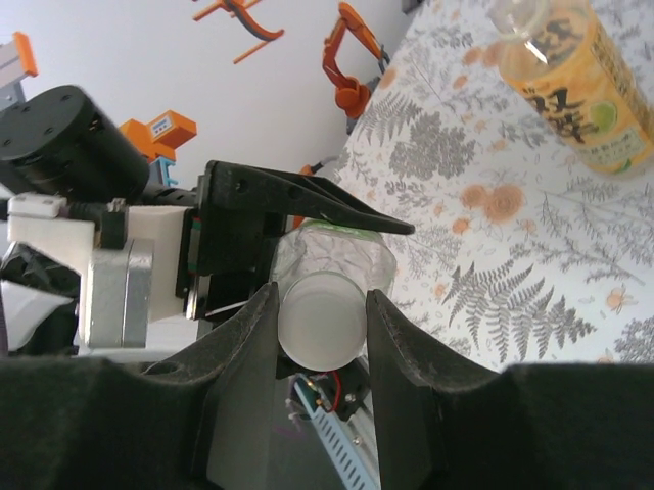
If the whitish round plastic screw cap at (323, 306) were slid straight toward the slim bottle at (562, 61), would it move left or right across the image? right
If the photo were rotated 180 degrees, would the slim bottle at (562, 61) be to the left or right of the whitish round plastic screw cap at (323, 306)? left
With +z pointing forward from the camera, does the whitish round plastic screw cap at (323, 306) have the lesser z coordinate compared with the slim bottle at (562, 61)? yes
